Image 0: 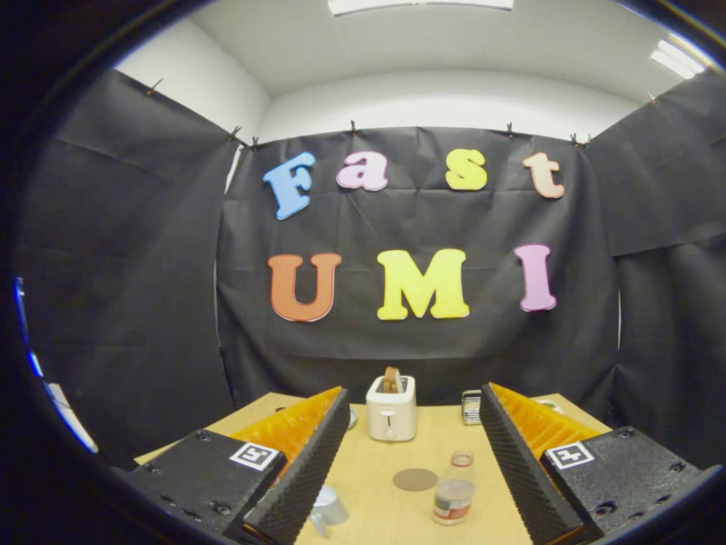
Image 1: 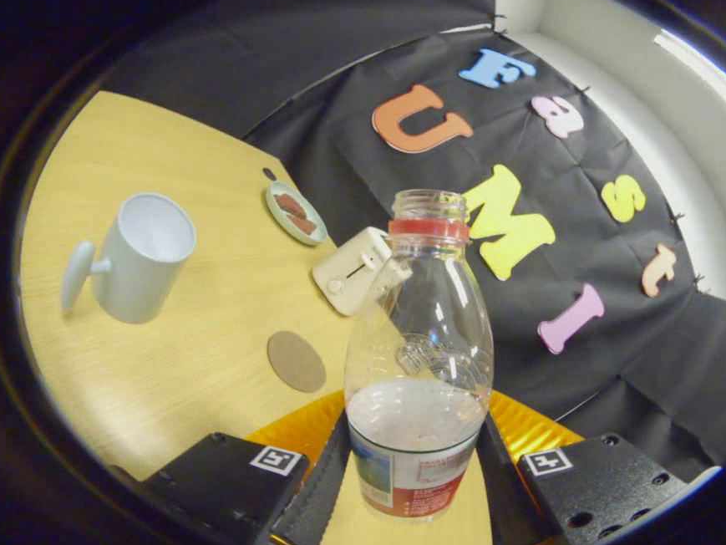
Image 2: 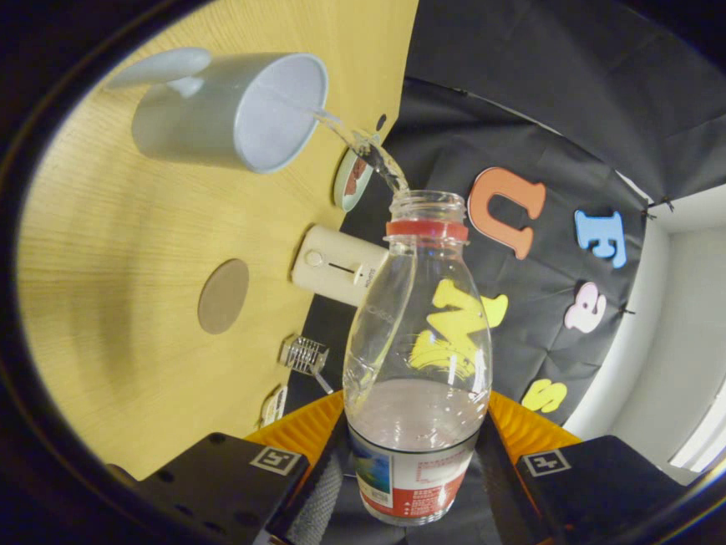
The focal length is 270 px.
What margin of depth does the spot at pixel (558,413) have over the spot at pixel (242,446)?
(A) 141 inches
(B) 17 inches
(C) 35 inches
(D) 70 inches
(C)
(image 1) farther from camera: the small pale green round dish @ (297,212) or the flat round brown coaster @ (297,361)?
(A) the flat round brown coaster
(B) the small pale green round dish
(B)
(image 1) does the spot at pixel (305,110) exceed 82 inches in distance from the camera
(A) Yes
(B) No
(B)
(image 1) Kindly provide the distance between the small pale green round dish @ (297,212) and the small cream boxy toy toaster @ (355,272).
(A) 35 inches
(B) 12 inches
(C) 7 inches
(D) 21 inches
(B)
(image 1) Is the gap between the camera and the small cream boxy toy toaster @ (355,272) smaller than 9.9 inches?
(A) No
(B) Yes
(A)
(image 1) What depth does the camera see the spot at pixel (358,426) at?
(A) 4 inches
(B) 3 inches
(A)
